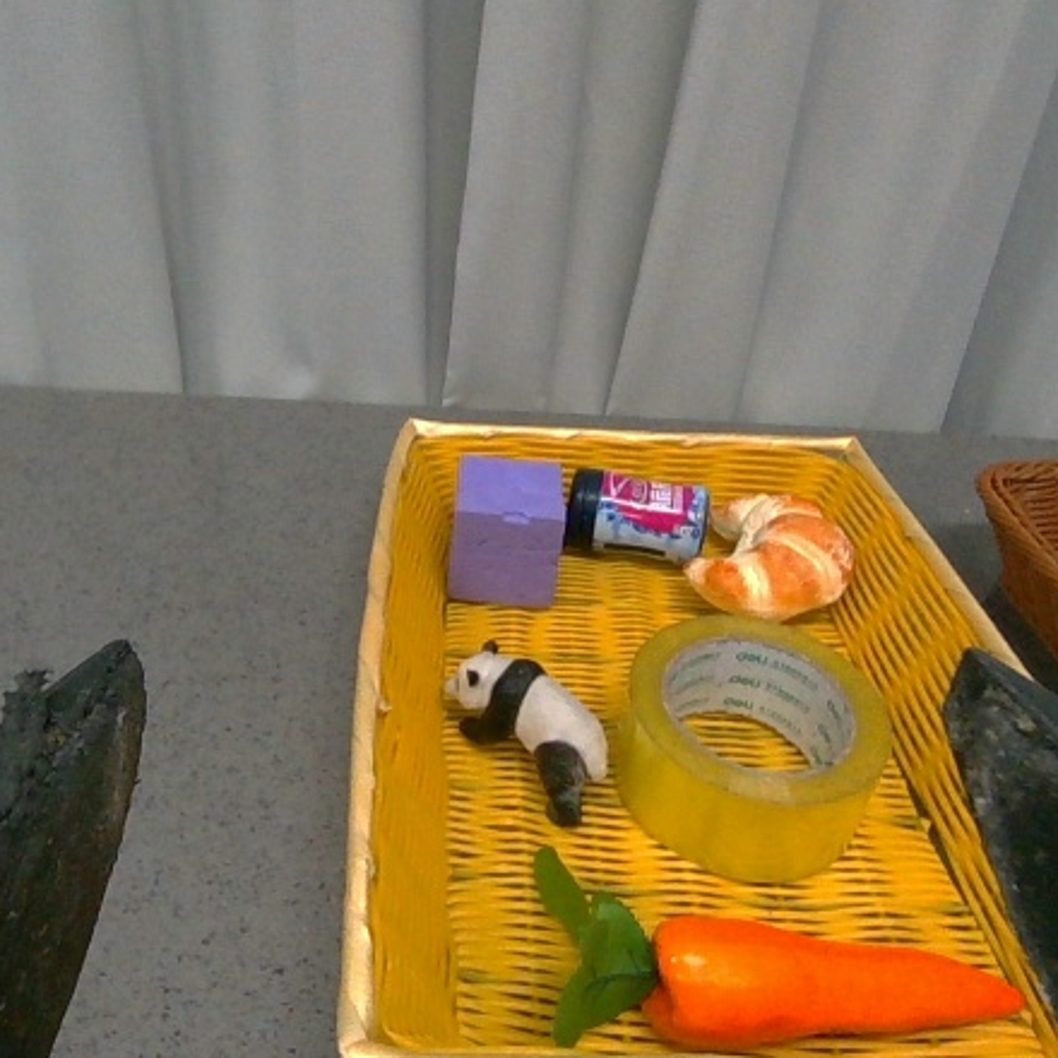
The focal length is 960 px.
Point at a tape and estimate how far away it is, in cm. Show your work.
Position in the image: (746, 823)
Opposite edges: (631, 695), (866, 800)
Apparent size = √((866 - 631)² + (800 - 695)²) = 257 px
True size ≈ 9.9 cm
Distance from the camera = focal length · true size / apparent size = 960 · 9.9 / 257 = 37.0 cm
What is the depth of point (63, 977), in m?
0.08
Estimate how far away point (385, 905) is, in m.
0.32
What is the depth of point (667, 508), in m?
0.54
